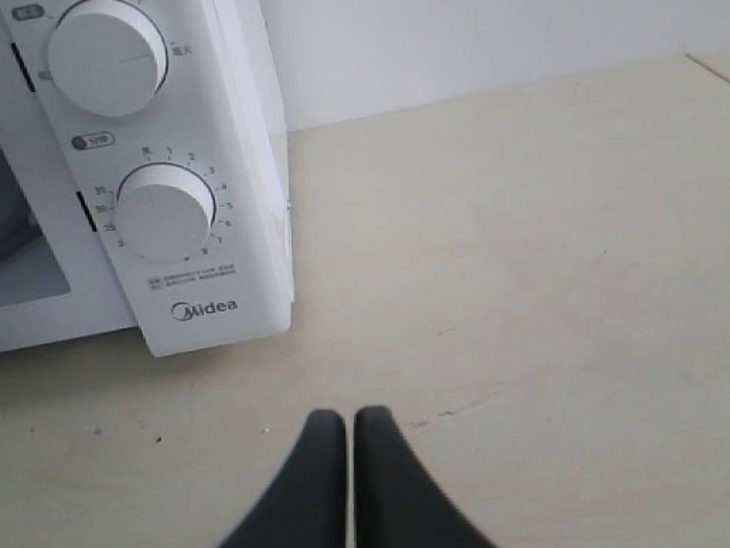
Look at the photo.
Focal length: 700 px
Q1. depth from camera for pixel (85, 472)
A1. 36.4 cm

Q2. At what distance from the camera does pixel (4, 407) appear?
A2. 41.5 cm

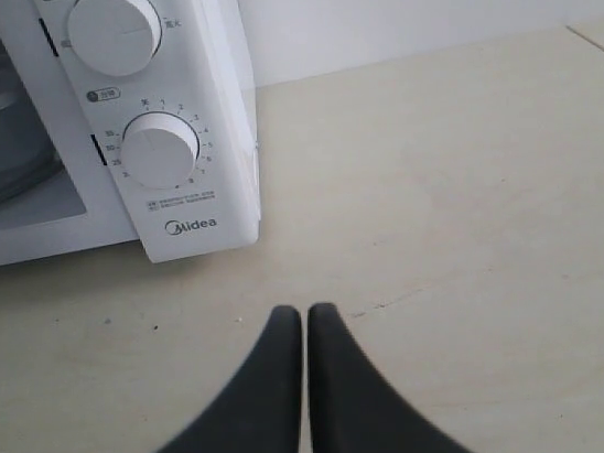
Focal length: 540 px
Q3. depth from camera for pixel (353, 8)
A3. 61.5 cm

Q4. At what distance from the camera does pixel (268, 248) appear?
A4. 42.5 cm

